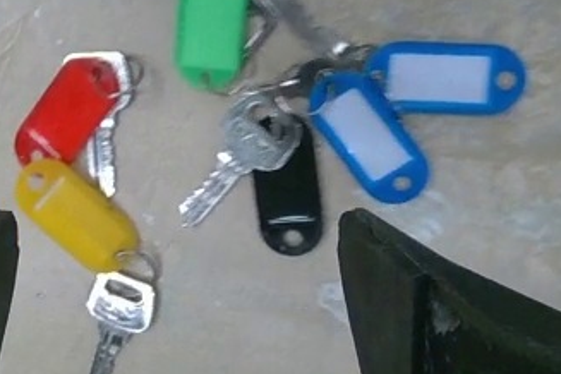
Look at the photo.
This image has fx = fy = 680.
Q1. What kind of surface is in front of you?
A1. A pale, greyish-beige surface

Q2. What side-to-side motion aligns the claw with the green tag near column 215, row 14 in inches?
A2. About 0.5 inches to the right.

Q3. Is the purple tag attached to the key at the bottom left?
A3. The tag on the key at the bottom left is yellow, not purple.

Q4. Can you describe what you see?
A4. Several metal keys with red, yellow, green, black and blue plastic tags are scattered on a pale surface, with dark gripper fingers at the edges of the view.

